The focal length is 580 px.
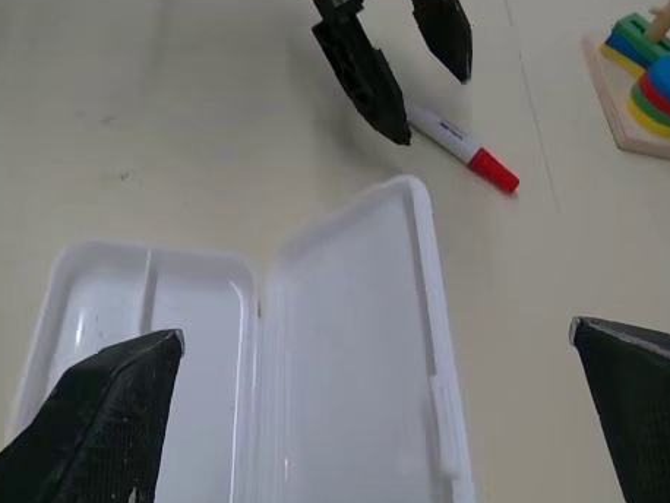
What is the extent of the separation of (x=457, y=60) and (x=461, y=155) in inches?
2.42

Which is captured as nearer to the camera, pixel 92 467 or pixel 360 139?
pixel 92 467

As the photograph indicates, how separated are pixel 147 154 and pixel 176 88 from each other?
5.9 centimetres

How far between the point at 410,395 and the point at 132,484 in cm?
12.2

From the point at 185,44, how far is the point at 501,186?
232 millimetres

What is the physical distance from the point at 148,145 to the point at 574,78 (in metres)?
0.37

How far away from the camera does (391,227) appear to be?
0.23 metres

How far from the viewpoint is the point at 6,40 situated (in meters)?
0.34

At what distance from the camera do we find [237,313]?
28.3 centimetres

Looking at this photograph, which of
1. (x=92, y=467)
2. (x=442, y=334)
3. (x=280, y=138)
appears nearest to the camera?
(x=92, y=467)

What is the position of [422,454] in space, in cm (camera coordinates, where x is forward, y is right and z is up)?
(17.1, 2.6, -6.1)

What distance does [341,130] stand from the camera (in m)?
0.38

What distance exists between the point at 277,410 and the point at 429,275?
101 mm

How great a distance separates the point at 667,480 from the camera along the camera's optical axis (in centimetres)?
7.3

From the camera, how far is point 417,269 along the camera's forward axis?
0.661ft

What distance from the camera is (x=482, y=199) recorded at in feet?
1.28

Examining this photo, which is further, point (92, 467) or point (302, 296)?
point (302, 296)

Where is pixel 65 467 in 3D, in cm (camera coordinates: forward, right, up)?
(5.9, -2.8, -2.3)

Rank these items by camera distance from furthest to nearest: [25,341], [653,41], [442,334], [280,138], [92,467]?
1. [653,41]
2. [280,138]
3. [25,341]
4. [442,334]
5. [92,467]

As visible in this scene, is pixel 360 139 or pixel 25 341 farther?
pixel 360 139

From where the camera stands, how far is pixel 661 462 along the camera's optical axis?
7.5cm

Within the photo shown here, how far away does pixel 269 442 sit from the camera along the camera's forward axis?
0.24 meters

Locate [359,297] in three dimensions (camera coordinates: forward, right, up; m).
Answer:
(0.226, 0.009, -0.018)
